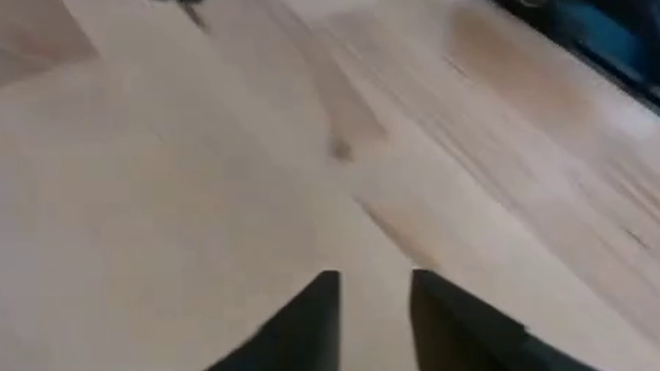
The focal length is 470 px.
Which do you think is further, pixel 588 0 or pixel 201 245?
pixel 588 0

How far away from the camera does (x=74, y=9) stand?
20.8cm

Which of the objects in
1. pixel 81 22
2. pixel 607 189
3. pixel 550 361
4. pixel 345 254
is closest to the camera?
pixel 550 361

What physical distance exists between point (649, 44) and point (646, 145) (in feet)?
0.205

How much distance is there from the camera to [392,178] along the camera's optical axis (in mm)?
167

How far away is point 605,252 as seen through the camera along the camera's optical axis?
156mm

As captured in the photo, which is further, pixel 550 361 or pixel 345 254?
pixel 345 254

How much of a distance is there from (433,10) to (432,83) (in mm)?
53

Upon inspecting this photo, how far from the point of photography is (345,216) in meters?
0.155

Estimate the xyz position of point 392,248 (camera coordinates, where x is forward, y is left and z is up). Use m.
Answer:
(0.150, -0.020, -0.020)

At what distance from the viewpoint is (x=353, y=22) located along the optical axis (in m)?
0.220

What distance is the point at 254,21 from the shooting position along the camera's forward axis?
0.703ft

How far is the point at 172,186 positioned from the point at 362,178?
65 millimetres

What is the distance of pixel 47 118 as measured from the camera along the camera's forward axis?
6.66 inches

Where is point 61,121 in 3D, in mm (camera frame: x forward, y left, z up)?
(169, 98, 23)

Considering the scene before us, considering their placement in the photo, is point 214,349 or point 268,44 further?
point 268,44

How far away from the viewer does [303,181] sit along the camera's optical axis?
0.162 m

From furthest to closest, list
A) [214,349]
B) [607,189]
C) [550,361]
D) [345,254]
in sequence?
[607,189], [345,254], [214,349], [550,361]

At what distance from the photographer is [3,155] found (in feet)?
0.516

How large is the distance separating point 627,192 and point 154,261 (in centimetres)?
16.8

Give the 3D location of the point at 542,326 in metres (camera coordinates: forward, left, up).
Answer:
(0.138, -0.063, -0.042)

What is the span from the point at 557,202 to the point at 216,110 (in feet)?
0.424

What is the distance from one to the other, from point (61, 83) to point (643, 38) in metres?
0.254
